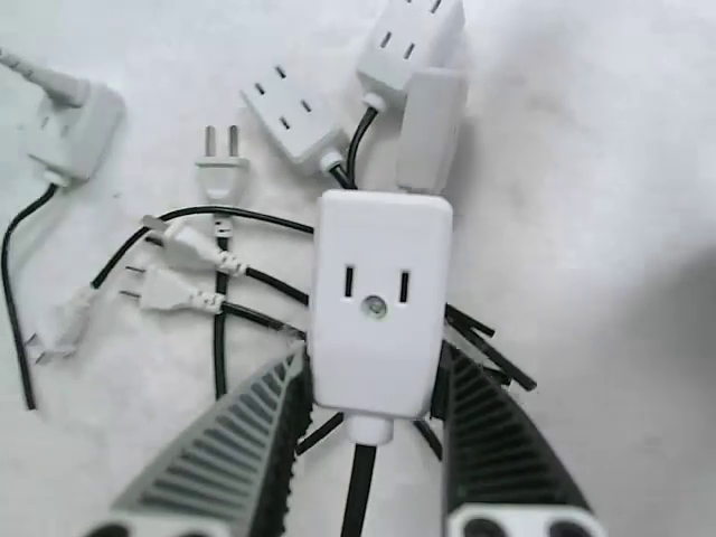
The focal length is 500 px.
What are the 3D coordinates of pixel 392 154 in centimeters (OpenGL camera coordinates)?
(1.5, 5.4, -23.8)

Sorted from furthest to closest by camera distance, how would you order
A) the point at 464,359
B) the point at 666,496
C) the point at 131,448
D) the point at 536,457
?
the point at 131,448
the point at 666,496
the point at 464,359
the point at 536,457

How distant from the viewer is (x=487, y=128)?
9.06 inches

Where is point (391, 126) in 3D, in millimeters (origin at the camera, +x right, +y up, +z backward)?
(15, 67, -239)

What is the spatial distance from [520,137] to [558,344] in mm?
93

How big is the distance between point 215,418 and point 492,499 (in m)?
0.052

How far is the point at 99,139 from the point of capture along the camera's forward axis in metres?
0.265

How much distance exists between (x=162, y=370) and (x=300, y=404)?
0.166 metres

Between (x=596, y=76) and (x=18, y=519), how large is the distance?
357 mm

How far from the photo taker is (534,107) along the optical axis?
8.93 inches

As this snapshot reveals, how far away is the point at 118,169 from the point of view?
265mm

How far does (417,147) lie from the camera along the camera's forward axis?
0.675ft

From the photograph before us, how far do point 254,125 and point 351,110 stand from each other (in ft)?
0.163

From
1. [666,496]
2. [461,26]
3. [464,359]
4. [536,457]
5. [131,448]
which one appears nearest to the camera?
[536,457]

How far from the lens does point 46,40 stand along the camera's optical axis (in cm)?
28.0

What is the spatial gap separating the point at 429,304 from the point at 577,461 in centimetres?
14.5

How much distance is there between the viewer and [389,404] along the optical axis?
0.377 feet

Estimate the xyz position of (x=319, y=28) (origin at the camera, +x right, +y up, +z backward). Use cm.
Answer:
(-2.0, 11.8, -24.9)

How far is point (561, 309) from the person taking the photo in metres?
0.218

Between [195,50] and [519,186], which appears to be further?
[195,50]

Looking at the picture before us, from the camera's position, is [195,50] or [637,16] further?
[195,50]

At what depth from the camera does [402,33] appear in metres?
0.221

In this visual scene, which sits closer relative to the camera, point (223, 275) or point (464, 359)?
point (464, 359)
